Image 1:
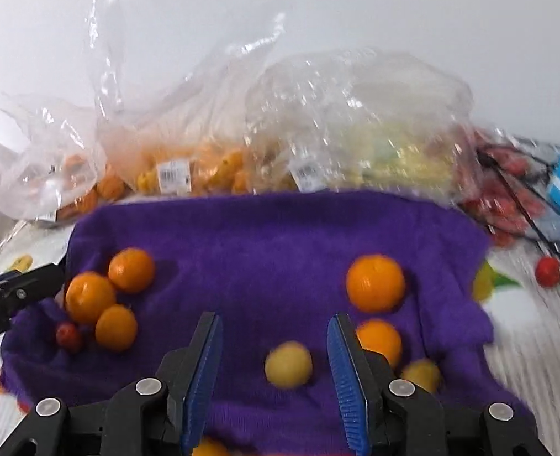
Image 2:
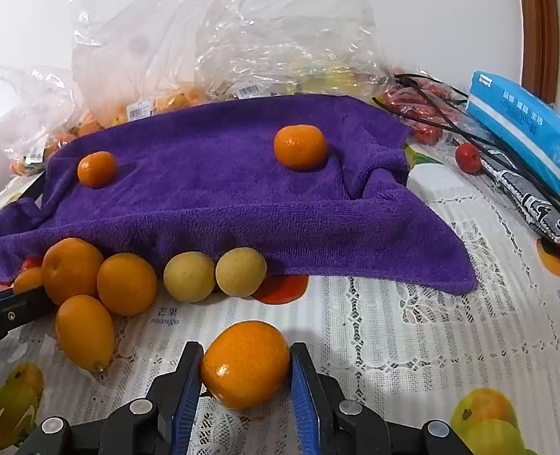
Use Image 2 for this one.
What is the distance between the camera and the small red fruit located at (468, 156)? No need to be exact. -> Around 23 centimetres.
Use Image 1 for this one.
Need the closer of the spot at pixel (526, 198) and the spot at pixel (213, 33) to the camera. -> The spot at pixel (526, 198).
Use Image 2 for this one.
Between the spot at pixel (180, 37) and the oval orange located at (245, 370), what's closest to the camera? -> The oval orange located at (245, 370).
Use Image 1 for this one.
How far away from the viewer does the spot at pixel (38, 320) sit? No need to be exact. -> Around 23 centimetres.
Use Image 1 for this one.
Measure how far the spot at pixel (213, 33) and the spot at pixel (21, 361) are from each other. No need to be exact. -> Around 37 centimetres.
